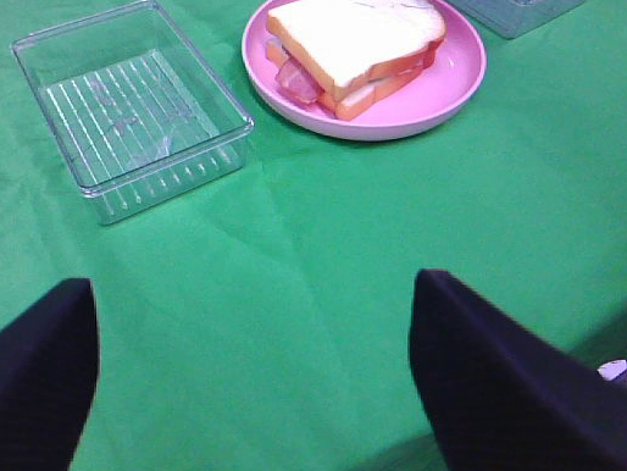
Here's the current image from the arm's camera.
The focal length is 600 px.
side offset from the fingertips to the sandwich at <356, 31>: 0.10 m to the right
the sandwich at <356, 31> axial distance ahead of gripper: 0.42 m
